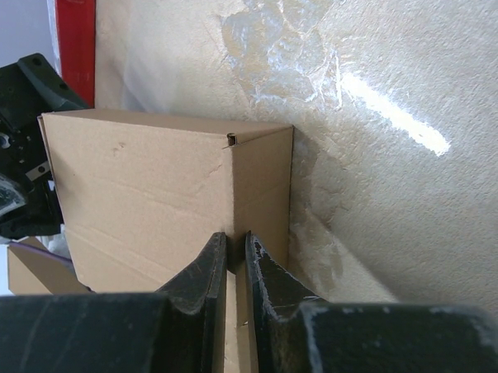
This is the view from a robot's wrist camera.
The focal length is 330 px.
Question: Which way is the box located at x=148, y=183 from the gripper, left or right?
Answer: Left, as far as I can tell.

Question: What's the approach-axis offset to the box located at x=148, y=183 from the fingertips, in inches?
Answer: Around 1.4 inches forward.

